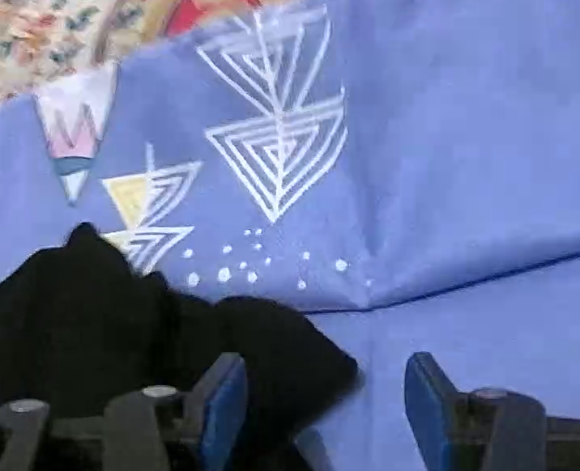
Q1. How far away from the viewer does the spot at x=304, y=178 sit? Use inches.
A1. approximately 9.1 inches

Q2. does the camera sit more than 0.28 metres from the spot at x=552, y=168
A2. no

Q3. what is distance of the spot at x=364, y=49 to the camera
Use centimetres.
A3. approximately 23.1 centimetres

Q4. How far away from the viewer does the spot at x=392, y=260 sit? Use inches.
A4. approximately 7.6 inches

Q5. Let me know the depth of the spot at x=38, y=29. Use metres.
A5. approximately 0.353 metres

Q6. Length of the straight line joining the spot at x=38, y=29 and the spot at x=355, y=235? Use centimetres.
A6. approximately 26.9 centimetres

